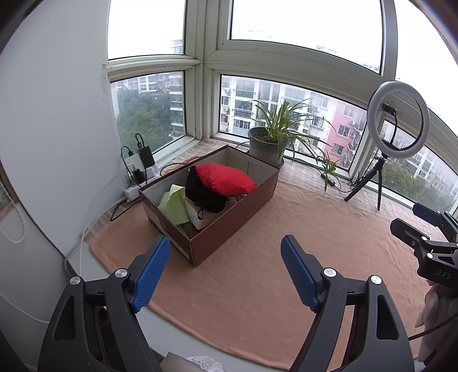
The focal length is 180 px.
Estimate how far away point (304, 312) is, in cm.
25.9
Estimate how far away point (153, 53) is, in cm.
42.3
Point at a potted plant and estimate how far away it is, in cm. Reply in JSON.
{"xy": [285, 118], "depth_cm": 52.4}
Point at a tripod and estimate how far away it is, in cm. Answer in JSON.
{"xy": [360, 186], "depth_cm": 48.4}
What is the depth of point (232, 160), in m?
0.557
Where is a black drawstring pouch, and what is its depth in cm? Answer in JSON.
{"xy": [204, 198], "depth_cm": 33.6}
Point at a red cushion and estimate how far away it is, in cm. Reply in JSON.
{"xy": [228, 181], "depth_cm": 33.5}
